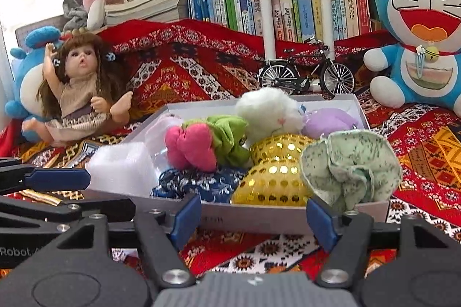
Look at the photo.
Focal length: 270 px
Suppose the white fluffy ball leans over sideways onto the pink bow. Which side of the white fluffy ball should be propped, left or right, camera's view?
Answer:
left
Name the side of the pink bow where the white fluffy ball isn't, right or left.
Answer:
left
A rope from the camera is just long enough to reach the pale green scrunchie. Would it reach the white fluffy ball too?
Answer:
no
If pixel rows were numbered from the bottom of the photo upward, which of the white fluffy ball or the pale green scrunchie would sit on a higher-numbered row?
Answer:
the white fluffy ball
Suppose the pale green scrunchie gets bumped rightward in the photo. Does that move it toward the centre?
Answer:
no
